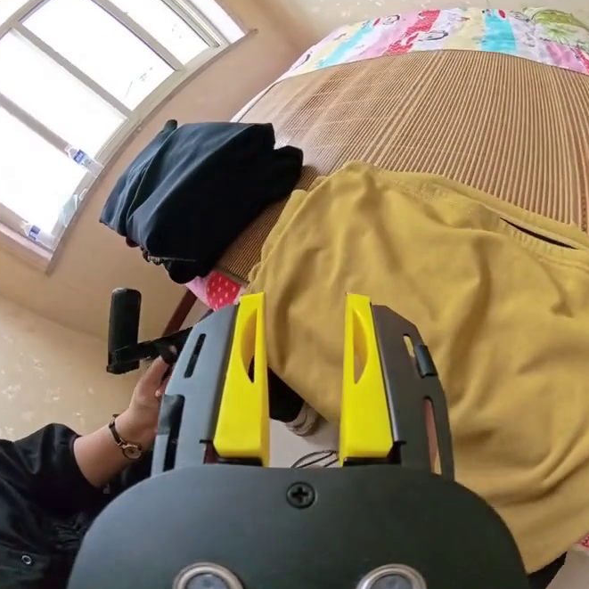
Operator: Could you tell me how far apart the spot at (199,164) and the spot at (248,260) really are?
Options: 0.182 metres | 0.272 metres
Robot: 0.182 metres
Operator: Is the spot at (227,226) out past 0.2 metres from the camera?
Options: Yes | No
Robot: Yes
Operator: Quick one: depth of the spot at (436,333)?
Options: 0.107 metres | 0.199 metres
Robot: 0.199 metres
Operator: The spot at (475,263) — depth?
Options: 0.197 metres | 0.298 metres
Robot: 0.197 metres
